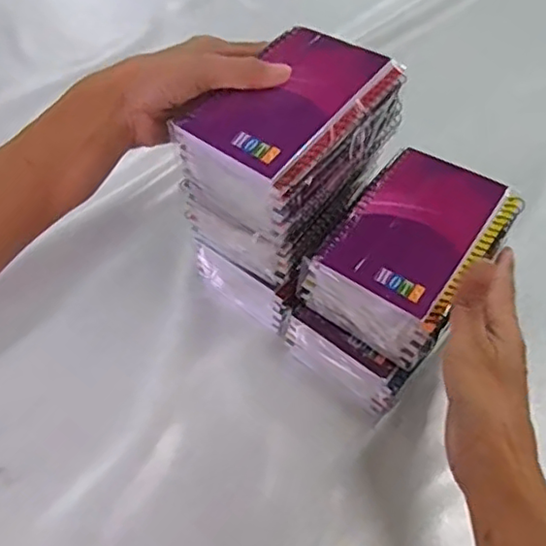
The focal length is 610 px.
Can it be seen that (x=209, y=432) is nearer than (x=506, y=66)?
Yes

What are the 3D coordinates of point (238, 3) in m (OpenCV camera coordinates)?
(-0.044, -0.333, 0.753)

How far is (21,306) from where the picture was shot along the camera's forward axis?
1.617 ft

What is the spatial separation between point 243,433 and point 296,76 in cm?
26.1

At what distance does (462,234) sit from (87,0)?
573 millimetres

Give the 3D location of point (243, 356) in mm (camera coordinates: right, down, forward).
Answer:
(-24, 67, 484)

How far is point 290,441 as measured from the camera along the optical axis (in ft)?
1.503

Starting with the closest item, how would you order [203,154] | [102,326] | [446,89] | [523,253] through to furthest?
[203,154]
[102,326]
[523,253]
[446,89]

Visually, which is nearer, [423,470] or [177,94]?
[177,94]

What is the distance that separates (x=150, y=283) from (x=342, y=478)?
219 millimetres

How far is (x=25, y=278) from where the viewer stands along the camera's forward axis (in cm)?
50.6

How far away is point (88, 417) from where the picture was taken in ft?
1.463

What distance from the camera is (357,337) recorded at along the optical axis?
0.427 meters

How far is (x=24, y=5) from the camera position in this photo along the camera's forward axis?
2.363 feet

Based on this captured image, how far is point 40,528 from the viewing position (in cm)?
40.3

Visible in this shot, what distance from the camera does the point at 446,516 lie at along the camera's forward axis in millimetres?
416

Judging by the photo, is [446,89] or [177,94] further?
[446,89]

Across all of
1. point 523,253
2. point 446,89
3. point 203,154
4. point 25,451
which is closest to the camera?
point 203,154

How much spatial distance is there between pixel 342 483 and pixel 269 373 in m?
0.098

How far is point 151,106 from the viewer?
1.260 ft

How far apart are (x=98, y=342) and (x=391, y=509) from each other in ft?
0.823

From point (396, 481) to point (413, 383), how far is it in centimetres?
7.2

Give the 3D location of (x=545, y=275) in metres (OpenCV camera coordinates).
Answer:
(0.242, 0.003, 0.560)
